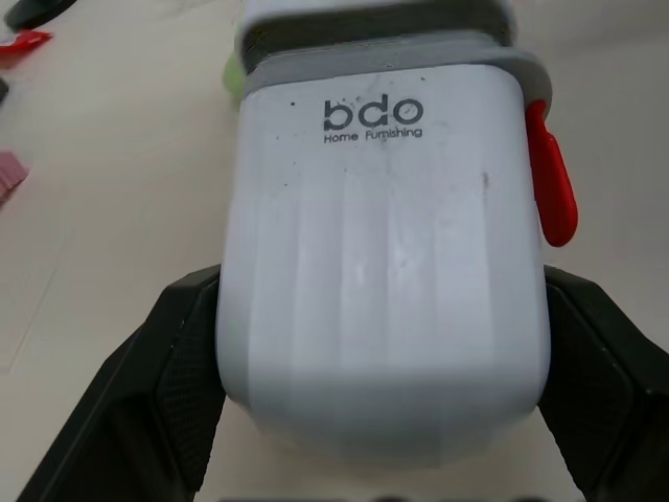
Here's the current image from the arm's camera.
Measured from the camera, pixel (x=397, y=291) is 6.6 centimetres away.
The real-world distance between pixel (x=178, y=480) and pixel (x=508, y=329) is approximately 5.8 centimetres.
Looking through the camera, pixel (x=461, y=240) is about 6.8 centimetres away.
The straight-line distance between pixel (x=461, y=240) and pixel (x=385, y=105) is 3.0 centimetres.
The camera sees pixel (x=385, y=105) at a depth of 7.8 centimetres.
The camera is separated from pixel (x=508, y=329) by 6.4 centimetres.
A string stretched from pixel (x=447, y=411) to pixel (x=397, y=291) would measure 2.0 centimetres.
